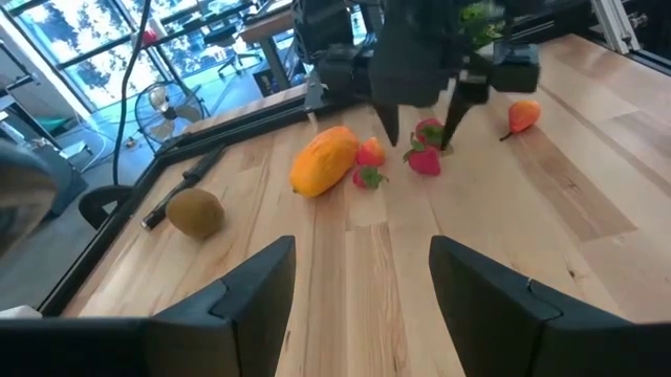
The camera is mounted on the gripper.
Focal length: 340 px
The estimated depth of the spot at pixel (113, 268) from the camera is 43.6 cm.
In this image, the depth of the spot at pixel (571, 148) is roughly 32.1 cm.
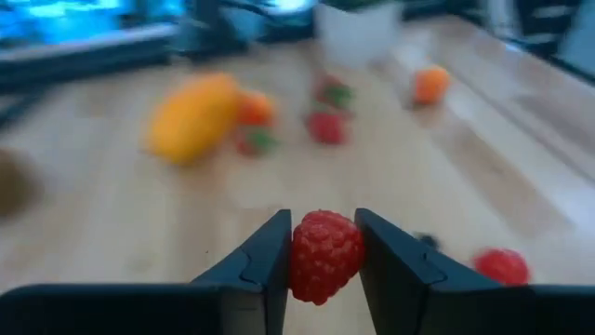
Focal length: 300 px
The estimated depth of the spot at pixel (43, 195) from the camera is 25.3 cm.
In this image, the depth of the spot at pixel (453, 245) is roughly 18.5 cm.
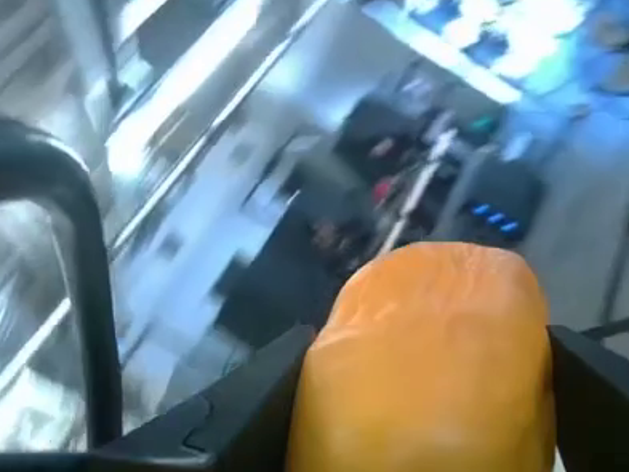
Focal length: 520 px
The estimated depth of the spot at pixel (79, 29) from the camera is 304.4 cm.
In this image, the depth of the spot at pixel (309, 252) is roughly 394.5 cm.
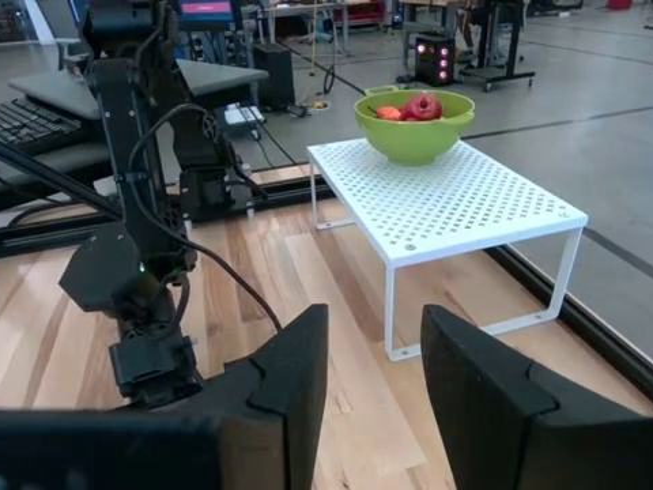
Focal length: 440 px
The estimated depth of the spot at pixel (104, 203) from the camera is 71.0 cm.
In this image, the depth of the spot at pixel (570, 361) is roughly 45.6 cm.
